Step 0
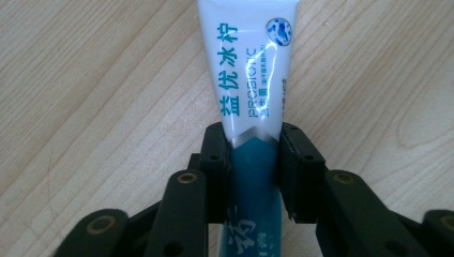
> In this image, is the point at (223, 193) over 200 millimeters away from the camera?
No
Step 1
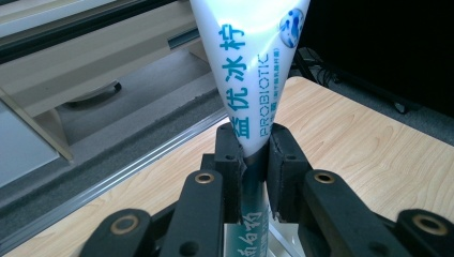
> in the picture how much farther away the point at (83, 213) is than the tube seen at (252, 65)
311 millimeters
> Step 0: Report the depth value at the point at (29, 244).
126 millimeters
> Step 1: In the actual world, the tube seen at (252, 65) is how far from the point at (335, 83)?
1577 millimeters
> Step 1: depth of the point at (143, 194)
397 millimeters
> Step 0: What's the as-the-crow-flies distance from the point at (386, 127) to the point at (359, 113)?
14 millimeters
